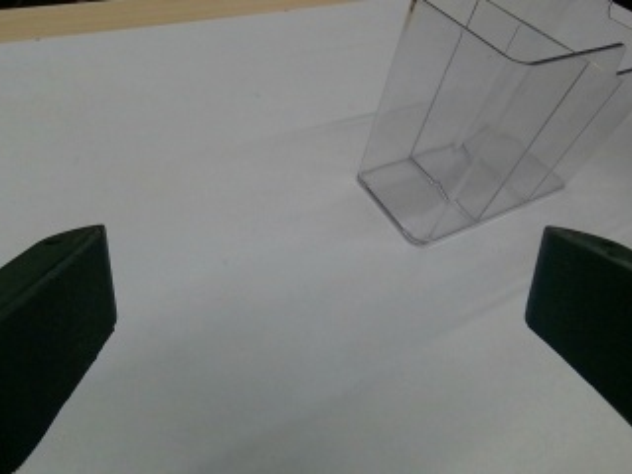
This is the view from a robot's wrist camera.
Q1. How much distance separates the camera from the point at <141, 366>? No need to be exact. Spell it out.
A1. One hundred fifty-nine millimetres

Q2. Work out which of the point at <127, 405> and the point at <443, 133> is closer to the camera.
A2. The point at <127, 405>

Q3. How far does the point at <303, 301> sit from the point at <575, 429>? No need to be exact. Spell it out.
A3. One hundred twenty millimetres

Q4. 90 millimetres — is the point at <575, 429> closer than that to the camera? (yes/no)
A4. No

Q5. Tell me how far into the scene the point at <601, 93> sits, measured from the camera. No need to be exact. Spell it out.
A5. One hundred ninety-three millimetres

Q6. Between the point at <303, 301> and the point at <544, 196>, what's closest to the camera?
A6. The point at <303, 301>

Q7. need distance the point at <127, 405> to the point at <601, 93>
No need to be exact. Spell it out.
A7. Two hundred thirty-two millimetres

